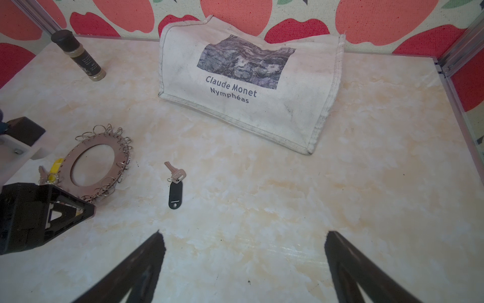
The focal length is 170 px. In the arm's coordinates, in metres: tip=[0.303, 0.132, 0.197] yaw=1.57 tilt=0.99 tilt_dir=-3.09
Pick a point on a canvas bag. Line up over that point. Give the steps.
Canvas bag: pixel (266, 86)
Spot straight below the gripper: (254, 245)
Offset right in the picture ≈ 0.033 m
Offset up in the picture ≈ 0.224 m
Picture right, in the arm's axes = (cos(yaw), sin(yaw)) = (cos(1.57), sin(1.57)) = (0.001, 1.000)
Picture up, in the arm's axes = (-sin(yaw), cos(yaw)) = (-1.000, 0.001)
Move = offset right · picture right + offset up · picture up = 0.033 · (0.001, 1.000) + 0.224 · (-1.000, 0.001) = (-0.224, 0.033) m
Goal = tip + move = (0.303, 0.132) + (-0.224, 0.033) = (0.079, 0.165) m
Length of the move = √((-0.224)² + 0.033²) = 0.226 m
Lined up before moving (within 0.02 m)? 0.226 ≥ 0.02, so no
